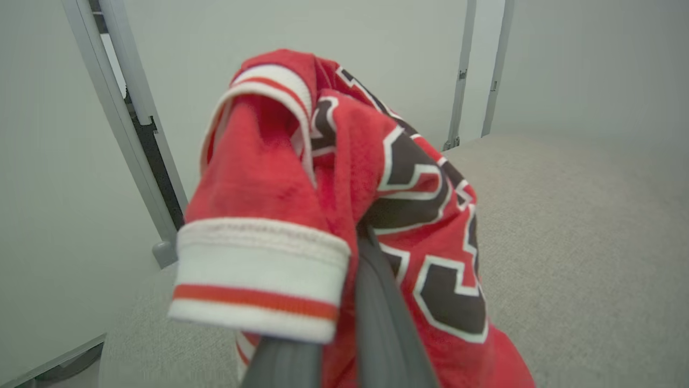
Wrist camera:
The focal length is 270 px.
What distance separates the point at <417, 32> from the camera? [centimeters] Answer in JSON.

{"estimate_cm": 79.4}

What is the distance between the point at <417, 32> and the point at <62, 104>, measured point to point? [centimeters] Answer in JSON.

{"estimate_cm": 86.2}

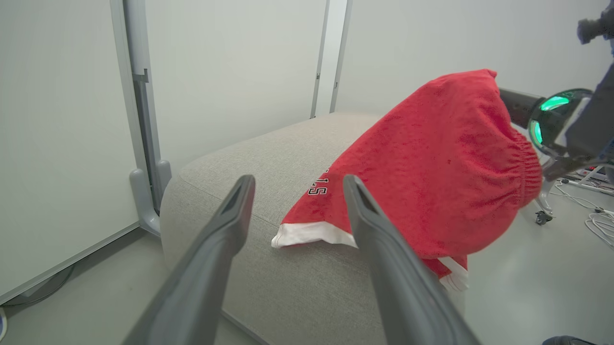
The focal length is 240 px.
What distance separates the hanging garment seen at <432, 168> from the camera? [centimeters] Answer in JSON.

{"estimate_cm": 19.8}

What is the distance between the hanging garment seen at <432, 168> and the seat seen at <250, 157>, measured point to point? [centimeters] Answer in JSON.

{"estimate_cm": 37.5}

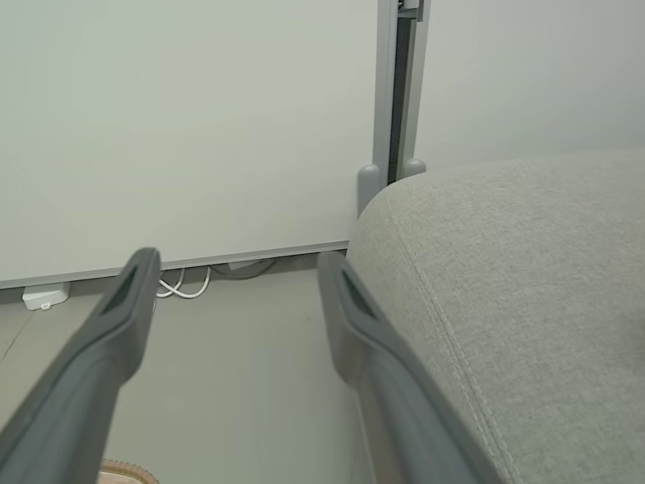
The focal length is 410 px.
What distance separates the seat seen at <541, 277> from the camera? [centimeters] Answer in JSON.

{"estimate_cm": 30.9}

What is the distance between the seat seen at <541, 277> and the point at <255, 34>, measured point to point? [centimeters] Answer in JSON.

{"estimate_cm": 51.0}

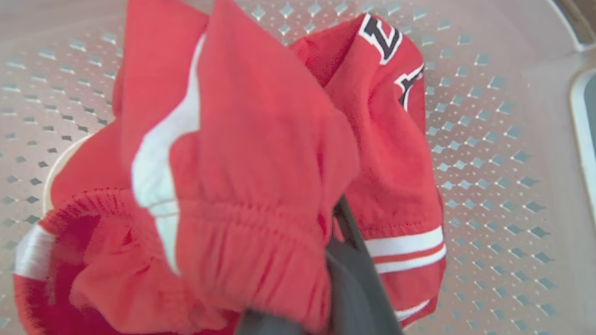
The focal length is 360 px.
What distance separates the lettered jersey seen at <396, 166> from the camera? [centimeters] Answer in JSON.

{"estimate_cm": 14.2}

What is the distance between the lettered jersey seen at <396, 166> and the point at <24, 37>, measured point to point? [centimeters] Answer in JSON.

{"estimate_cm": 14.8}

